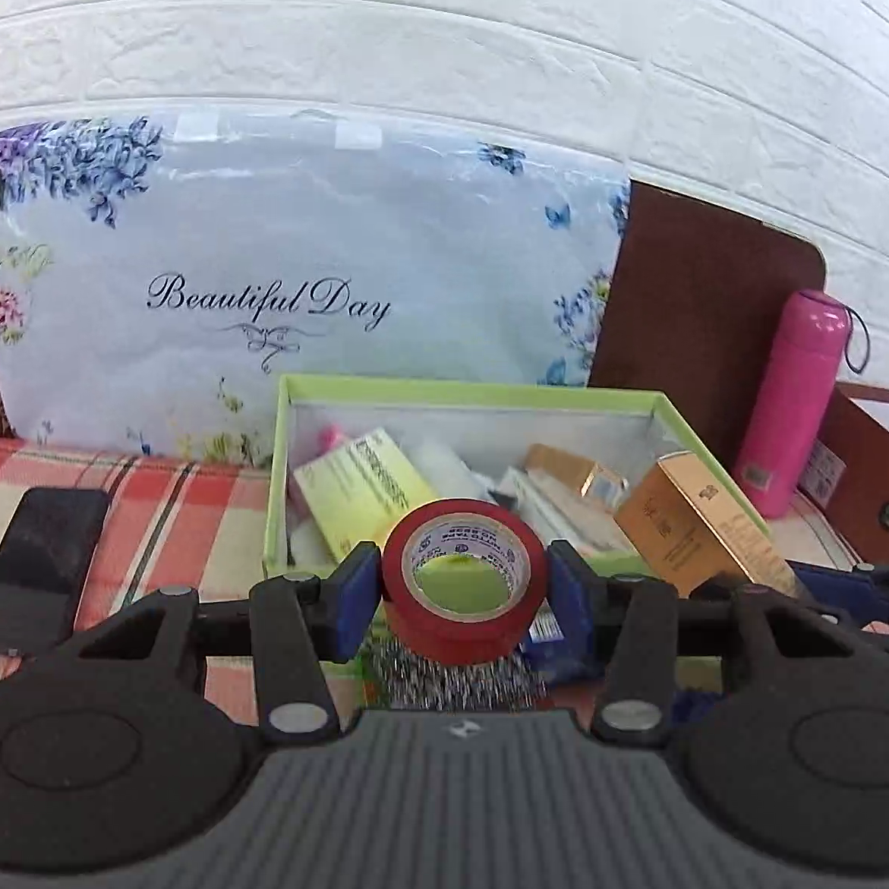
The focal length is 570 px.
breadth of the red tape roll at (464, 527) (cm) = 4.0
